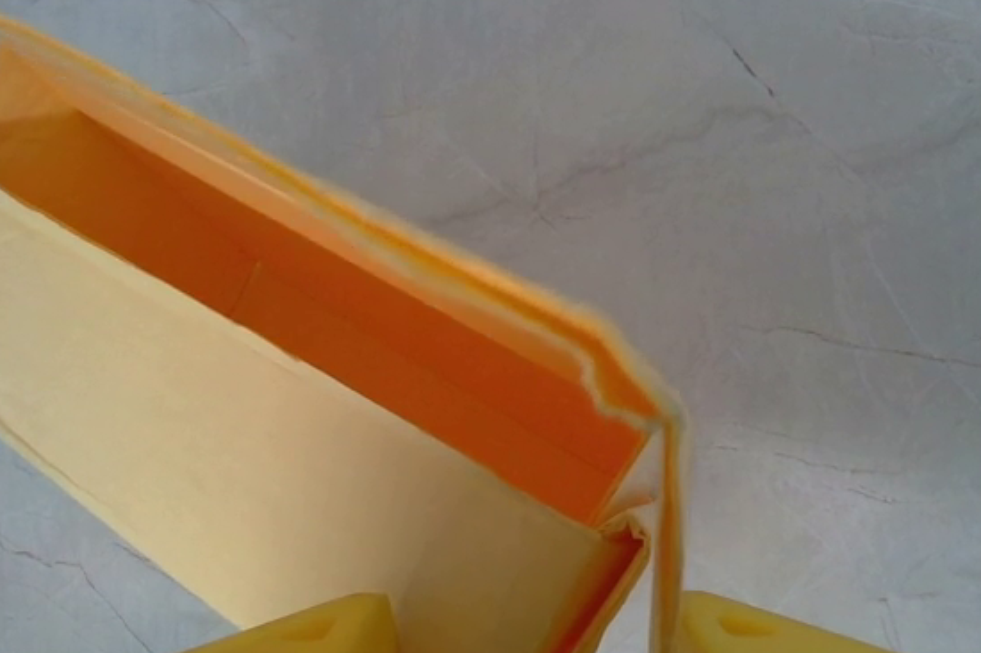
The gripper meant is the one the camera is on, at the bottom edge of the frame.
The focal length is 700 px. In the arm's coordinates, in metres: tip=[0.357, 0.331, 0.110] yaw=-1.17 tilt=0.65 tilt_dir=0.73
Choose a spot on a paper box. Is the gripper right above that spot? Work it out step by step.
Paper box: at (298, 396)
Spot straight below the gripper: (525, 628)
Error right in the image ≈ -0.029 m
Error up in the image ≈ 0.031 m
Image right, in the arm's axes = (cos(yaw), sin(yaw)) = (cos(-1.17), sin(-1.17)) = (0.390, -0.921)
Image up, in the arm's axes = (-sin(yaw), cos(yaw)) = (0.921, 0.390)
Move = error right * image right + error up * image up = -0.029 * (0.390, -0.921) + 0.031 * (0.921, 0.390) = (0.017, 0.039) m
Target = tip + move = (0.357, 0.331) + (0.017, 0.039) = (0.374, 0.370) m
Distance to move = sqrt(0.017^2 + 0.039^2) = 0.043 m
Lined up (within 0.02 m)? 0.043 >= 0.02, so no
